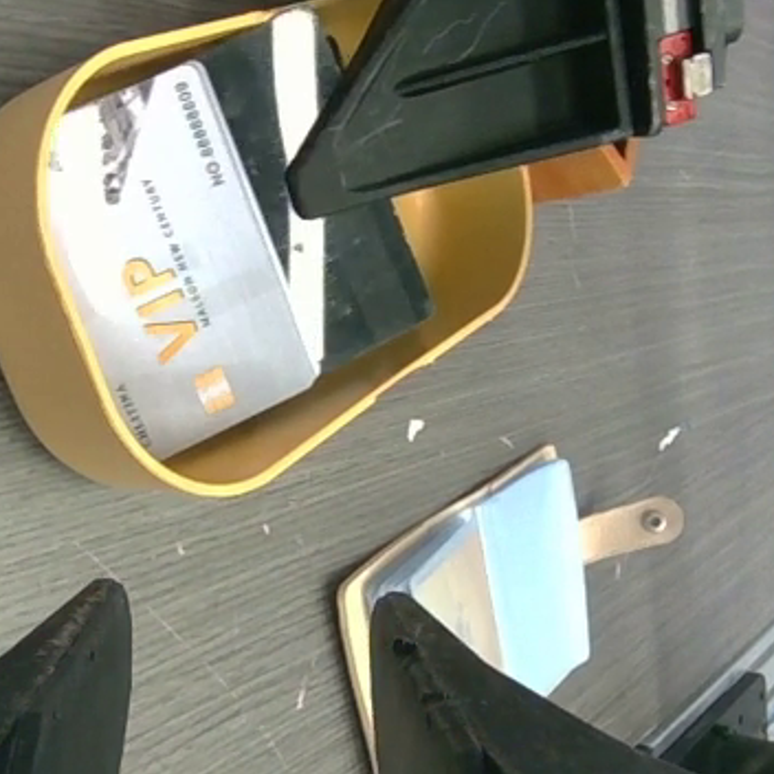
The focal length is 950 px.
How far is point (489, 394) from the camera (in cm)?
38.0
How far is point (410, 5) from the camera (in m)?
0.211
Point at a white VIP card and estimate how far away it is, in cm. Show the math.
Location: (155, 216)
Opposite edges: (108, 97), (231, 424)
Span in pixels = √((231 - 108)² + (424 - 97)²) = 349 px
Physical span ≈ 8.3 cm
Distance from the camera = focal length × physical span / span in pixels = 950 × 8.3 / 349 = 22.6 cm
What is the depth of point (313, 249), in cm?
24.0
